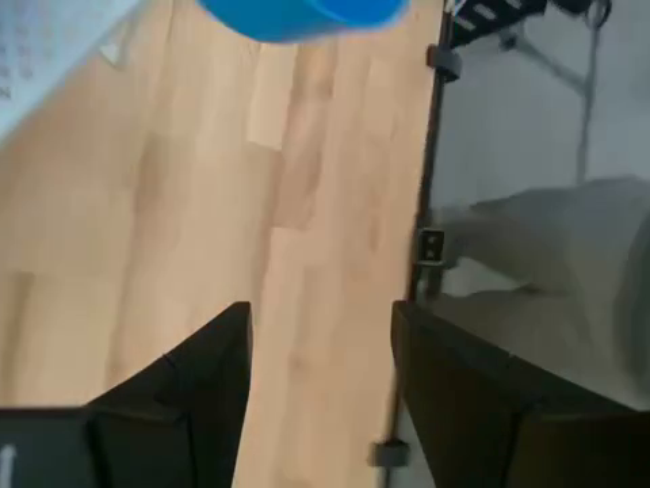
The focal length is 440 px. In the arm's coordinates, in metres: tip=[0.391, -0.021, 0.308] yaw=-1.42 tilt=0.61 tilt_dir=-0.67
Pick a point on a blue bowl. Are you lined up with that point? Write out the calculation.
Blue bowl: at (256, 22)
Where the gripper would land if lowered vertically: (134, 287)
Offset right in the picture: about -0.002 m
Offset up in the picture: about 0.098 m
Picture right, in the arm's axes = (cos(yaw), sin(yaw)) = (cos(-1.42), sin(-1.42)) = (0.150, -0.989)
Picture up, in the arm's axes = (-sin(yaw), cos(yaw)) = (0.989, 0.150)
Move = offset right * picture right + offset up * picture up = -0.002 * (0.150, -0.989) + 0.098 * (0.989, 0.150) = (0.097, 0.017) m
Goal = tip + move = (0.391, -0.021) + (0.097, 0.017) = (0.488, -0.004) m
Length of the move = sqrt(0.097^2 + 0.017^2) = 0.098 m
Lined up (within 0.02 m)? 0.098 >= 0.02, so no
